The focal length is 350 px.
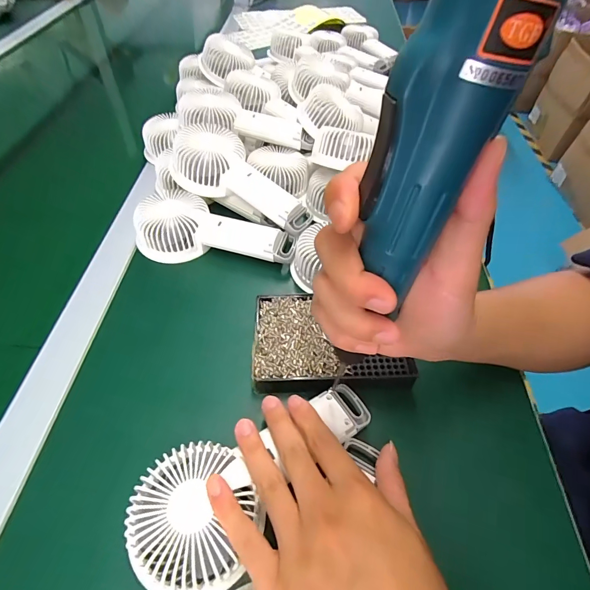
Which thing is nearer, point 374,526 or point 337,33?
point 374,526

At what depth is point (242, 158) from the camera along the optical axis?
1.321 feet

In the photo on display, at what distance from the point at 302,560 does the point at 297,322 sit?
0.582ft

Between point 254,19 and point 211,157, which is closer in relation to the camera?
point 211,157

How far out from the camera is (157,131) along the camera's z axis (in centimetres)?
47.3

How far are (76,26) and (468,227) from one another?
46.54 inches

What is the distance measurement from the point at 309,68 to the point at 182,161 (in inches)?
9.63

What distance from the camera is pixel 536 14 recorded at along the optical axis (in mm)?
100

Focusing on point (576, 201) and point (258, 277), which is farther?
point (576, 201)

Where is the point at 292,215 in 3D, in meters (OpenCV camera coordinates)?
(-0.003, -0.087, 0.386)

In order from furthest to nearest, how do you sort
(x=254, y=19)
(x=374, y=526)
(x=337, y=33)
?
(x=254, y=19) > (x=337, y=33) > (x=374, y=526)

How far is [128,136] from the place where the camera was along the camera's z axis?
1130 millimetres

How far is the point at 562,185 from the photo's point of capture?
148.0 centimetres

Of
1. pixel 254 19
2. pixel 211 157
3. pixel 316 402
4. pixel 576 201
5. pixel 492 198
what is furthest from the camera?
pixel 576 201

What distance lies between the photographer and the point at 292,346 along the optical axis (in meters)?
0.307

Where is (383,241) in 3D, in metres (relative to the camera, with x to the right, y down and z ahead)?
(0.040, -0.024, 0.160)

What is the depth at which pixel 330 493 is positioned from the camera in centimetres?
20.4

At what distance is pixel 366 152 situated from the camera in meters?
0.397

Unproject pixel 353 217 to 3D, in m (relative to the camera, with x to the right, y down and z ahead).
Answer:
(0.025, -0.033, 0.151)

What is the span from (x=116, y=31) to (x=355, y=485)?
2059 millimetres

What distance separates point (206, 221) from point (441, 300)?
278 millimetres

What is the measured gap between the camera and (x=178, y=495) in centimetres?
22.0

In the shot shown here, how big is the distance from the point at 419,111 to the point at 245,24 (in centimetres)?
90.6
